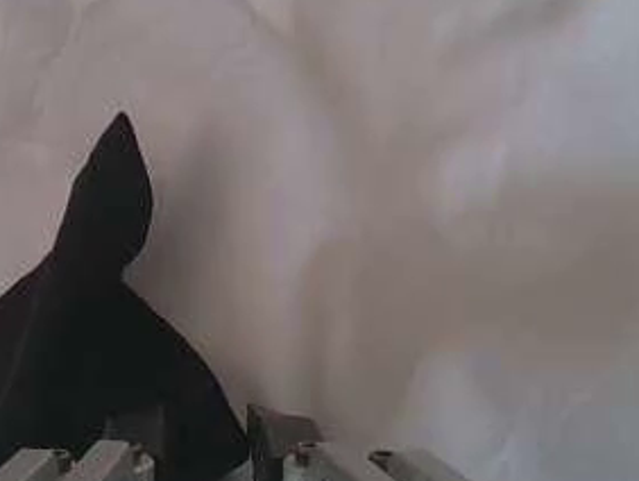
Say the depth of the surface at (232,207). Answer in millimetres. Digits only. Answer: 260
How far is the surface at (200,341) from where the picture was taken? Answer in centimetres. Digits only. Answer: 24.5
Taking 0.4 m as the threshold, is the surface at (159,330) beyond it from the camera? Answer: No.
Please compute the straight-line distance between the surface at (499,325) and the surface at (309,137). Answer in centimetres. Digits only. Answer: 9.1
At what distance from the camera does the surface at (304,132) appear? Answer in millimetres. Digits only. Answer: 253
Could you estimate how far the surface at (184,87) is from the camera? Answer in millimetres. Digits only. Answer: 314
